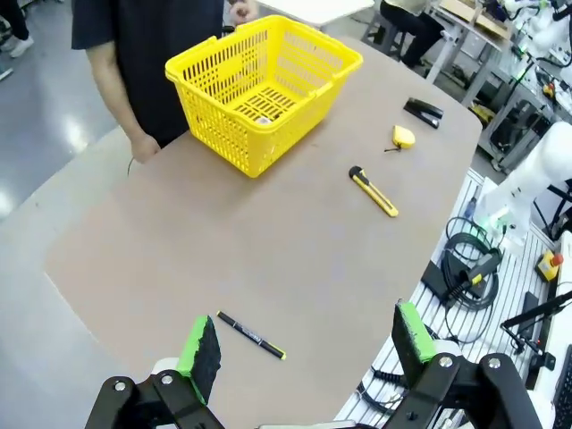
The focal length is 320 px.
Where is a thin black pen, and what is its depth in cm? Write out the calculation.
Pixel: (250, 336)
Edge pixels: (217, 313), (285, 358)
Span in pixels = √((285 − 217)² + (358 − 313)²) = 82 px
Actual span ≈ 13.4 cm
Depth = focal length × actual span / span in pixels = 320 × 13.4 / 82 = 52.3 cm
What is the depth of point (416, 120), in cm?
86.0
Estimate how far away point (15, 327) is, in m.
1.12
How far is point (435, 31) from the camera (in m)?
2.34
